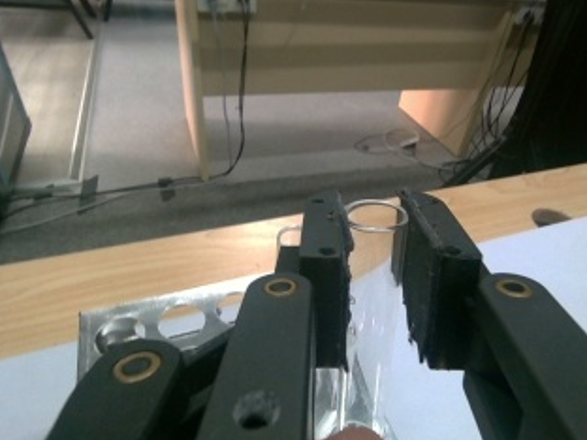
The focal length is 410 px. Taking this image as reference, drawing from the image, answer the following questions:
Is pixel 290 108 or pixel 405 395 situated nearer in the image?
pixel 405 395

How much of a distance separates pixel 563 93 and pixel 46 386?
4.982 ft

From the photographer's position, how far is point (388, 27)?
1.437 metres

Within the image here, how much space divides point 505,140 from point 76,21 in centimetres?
319.5

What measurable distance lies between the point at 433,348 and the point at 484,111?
1899 mm

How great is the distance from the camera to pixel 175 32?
3.167 m

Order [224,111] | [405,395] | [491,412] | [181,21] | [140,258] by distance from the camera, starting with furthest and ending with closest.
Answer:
1. [224,111]
2. [181,21]
3. [140,258]
4. [405,395]
5. [491,412]

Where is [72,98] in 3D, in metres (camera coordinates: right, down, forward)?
(-1.098, -0.607, 2.120)

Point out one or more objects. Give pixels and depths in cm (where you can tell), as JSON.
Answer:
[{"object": "clear glass tube", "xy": [379, 219]}, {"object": "metal rack", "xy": [166, 320], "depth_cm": 17.5}, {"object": "desk", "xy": [326, 42], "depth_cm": 140.3}]

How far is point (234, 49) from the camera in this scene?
4.332ft

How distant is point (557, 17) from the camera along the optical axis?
3.777 feet

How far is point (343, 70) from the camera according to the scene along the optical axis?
149.8 cm

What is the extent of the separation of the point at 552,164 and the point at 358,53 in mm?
795

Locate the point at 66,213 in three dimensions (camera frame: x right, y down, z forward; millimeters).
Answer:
(-743, -22, 1402)

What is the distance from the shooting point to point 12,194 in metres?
1.444

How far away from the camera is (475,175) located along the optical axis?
59.45 inches

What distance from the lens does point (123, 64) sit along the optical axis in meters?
2.543
